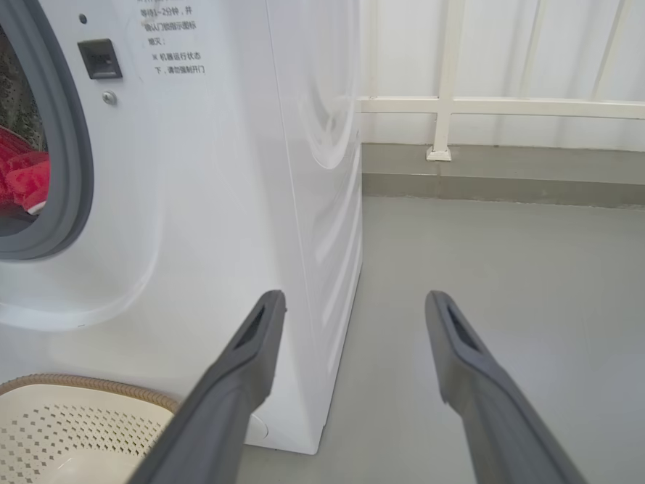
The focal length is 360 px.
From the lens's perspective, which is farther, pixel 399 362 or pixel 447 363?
pixel 399 362

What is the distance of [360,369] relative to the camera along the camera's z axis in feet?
1.907

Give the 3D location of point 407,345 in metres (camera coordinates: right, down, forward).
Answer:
(0.150, 0.186, 0.617)

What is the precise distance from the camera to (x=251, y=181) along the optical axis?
234 millimetres

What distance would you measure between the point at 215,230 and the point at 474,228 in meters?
0.818

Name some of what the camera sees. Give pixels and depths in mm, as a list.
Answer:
- washing machine (227, 171): 234 mm

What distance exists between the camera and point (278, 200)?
265 mm

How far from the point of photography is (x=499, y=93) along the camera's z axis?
1.086 meters

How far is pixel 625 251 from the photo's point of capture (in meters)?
0.791

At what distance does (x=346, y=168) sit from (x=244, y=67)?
331 millimetres

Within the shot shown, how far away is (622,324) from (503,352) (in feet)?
0.815

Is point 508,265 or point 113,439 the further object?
point 508,265

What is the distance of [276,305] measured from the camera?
0.098m

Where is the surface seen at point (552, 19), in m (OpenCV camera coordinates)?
(0.623, -0.606, 0.957)

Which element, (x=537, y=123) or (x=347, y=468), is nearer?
(x=347, y=468)

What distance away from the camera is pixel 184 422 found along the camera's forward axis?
64 mm

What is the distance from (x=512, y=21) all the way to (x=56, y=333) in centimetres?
123.7

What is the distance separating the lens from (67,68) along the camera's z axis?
0.793 ft
